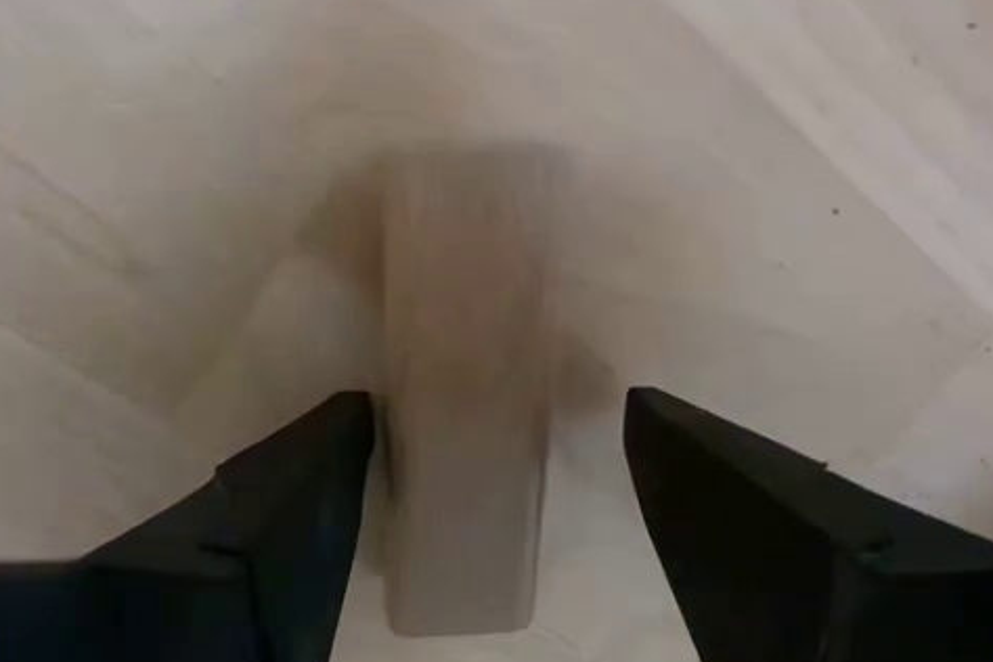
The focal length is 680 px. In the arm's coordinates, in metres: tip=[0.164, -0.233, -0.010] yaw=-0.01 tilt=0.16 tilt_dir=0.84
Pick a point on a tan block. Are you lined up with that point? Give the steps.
Tan block: pixel (461, 384)
Spot straight below the gripper: (494, 416)
Offset right in the image ≈ -0.006 m
Offset up in the image ≈ 0.008 m
Image right, in the arm's axes = (cos(yaw), sin(yaw)) = (cos(-0.01), sin(-0.01)) = (1.000, -0.010)
Image up, in the arm's axes = (-sin(yaw), cos(yaw)) = (0.010, 1.000)
Move = offset right · image right + offset up · image up = -0.006 · (1.000, -0.010) + 0.008 · (0.010, 1.000) = (-0.006, 0.008) m
Target = tip + move = (0.164, -0.233) + (-0.006, 0.008) = (0.158, -0.225) m
Distance to move = √((-0.006)² + 0.008²) = 0.010 m
Lined up (within 0.02 m)? 0.010 < 0.02, so yes
